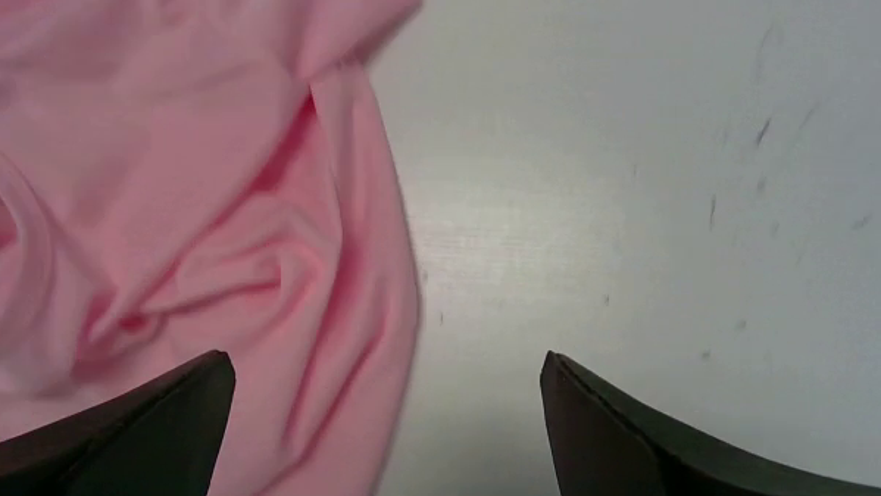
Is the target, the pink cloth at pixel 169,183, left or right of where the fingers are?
Left
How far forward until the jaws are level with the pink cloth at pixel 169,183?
About 17.8 cm
